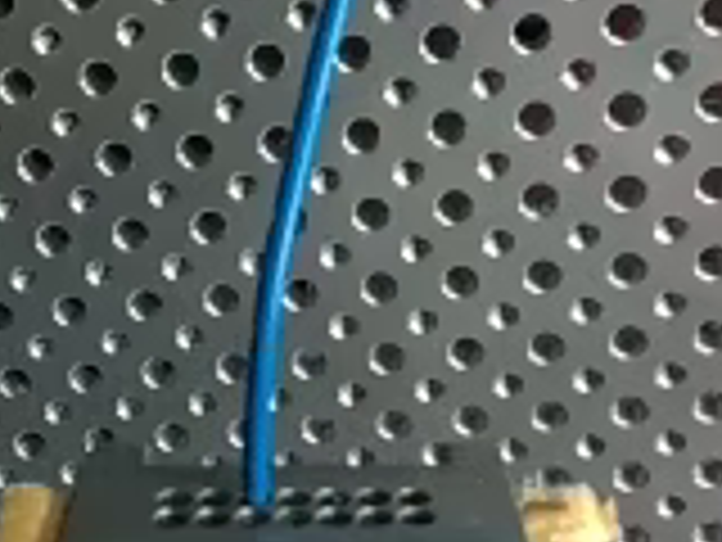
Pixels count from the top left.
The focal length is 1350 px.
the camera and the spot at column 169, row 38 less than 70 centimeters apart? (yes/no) Yes
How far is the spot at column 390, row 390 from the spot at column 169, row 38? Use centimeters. 10.6
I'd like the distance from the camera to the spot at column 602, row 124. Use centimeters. 31.7
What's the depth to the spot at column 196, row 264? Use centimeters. 33.7
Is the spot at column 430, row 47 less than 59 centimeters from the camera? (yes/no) Yes
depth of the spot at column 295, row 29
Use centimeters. 31.0
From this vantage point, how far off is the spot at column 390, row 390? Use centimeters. 35.0
